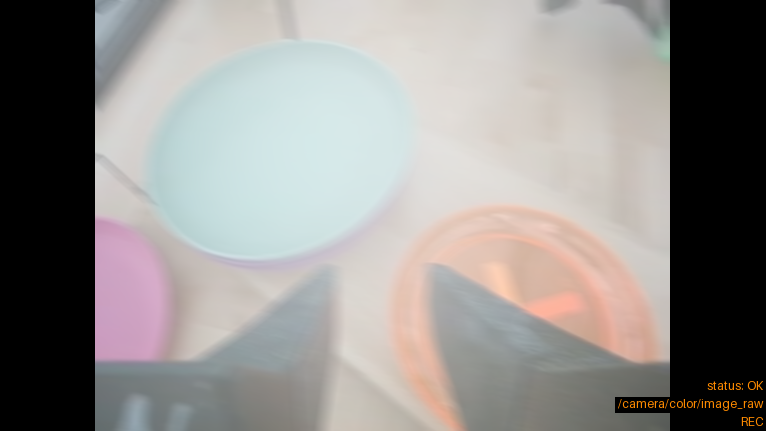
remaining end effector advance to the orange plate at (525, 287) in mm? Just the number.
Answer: 133
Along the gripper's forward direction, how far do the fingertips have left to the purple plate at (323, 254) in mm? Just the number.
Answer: 129
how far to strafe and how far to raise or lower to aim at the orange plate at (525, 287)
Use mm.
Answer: 109 to the right; 77 down
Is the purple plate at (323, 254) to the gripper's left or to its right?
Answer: left
